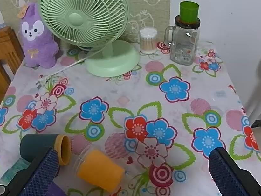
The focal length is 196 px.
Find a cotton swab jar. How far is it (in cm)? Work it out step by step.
Location: (148, 40)
Endpoints: (148, 27), (148, 53)
Size in the image = 53 − 27 = 26 px
Physical size ≈ 8.5 cm
Depth = focal length × physical size / size in the image = 196 × 8.5 / 26 = 64.1 cm
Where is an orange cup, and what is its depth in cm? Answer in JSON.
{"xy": [99, 171], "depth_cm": 32.5}
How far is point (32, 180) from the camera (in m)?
0.08
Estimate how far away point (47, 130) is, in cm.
45.4
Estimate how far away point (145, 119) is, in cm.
46.2
